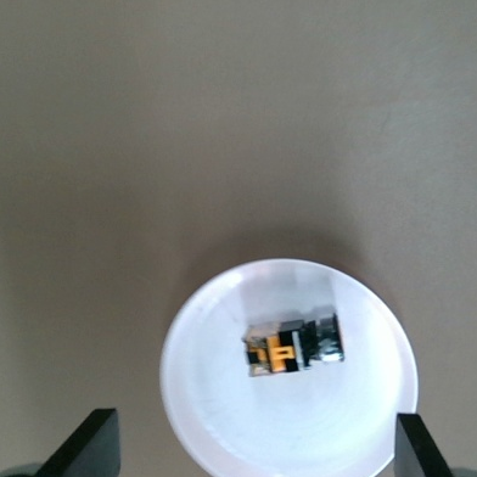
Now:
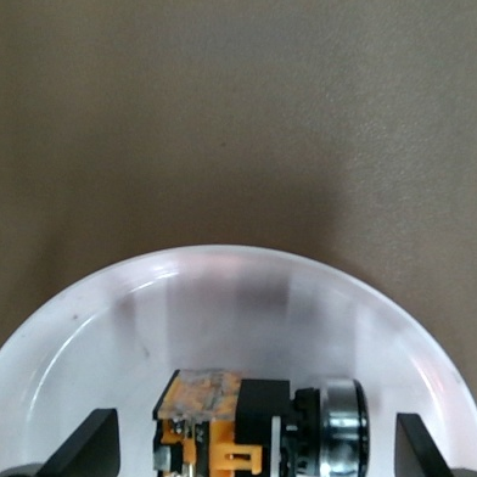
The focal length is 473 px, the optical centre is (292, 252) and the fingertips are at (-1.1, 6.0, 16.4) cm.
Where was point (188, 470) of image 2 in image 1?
[262, 362]
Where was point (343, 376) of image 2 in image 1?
[328, 312]
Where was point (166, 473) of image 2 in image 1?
[253, 365]
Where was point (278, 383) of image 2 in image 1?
[297, 321]
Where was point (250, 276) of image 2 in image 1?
[276, 274]
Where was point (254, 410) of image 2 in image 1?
[286, 330]
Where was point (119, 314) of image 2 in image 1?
[218, 304]
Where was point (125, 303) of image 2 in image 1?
[220, 298]
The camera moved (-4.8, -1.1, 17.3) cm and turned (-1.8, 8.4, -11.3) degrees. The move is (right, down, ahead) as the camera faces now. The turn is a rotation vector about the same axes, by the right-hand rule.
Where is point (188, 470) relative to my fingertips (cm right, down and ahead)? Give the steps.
Same point in image 1: (262, 362)
Lens distortion: small
Without the rotation = (262, 362) rotated by (1.8, -8.4, 11.3) degrees = (172, 334)
Disparity in y = 334 - 470 = -136 px
Pixels from centre = 334 - 252 = 82 px
Depth = (focal length * move down - pixels from centre * move ahead) / disparity = (473 * (-1.1) - 82 * 17.3) / (-136) = (-520.3 - 1418.6) / (-136) = -1938.9 / (-136) = 14.3 cm
Right of the camera = (x - centre x) * depth / focal length = (188 - 292) * 14.3 / 473 = -3.1 cm
Down from the camera = (y - centre y) * depth / focal length = (470 - 252) * 14.3 / 473 = 6.6 cm
From the fingertips = (right, down, depth) - fingertips = (-3.1, 6.6, 14.3) - (-1.1, 6.0, 16.4) = (-2.0, 0.6, -2.1) cm
Between the fingers? maybe
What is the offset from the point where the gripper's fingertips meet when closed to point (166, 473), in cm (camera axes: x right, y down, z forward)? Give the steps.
Same point in image 1: (253, 365)
Lens distortion: small
Without the rotation = (253, 365) rotated by (1.8, -8.4, 11.3) degrees = (162, 335)
Disparity in y = 335 - 473 = -138 px
Pixels from centre = 335 - 252 = 83 px
Depth = (focal length * move down - pixels from centre * move ahead) / disparity = (473 * (-1.1) - 83 * 17.3) / (-138) = (-520.3 - 1435.9) / (-138) = -1956.2 / (-138) = 14.2 cm
Right of the camera = (x - centre x) * depth / focal length = (166 - 292) * 14.2 / 473 = -3.8 cm
Down from the camera = (y - centre y) * depth / focal length = (473 - 252) * 14.2 / 473 = 6.6 cm
From the fingertips = (right, down, depth) - fingertips = (-3.8, 6.6, 14.2) - (-1.1, 6.0, 16.4) = (-2.7, 0.6, -2.2) cm
Between the fingers? maybe
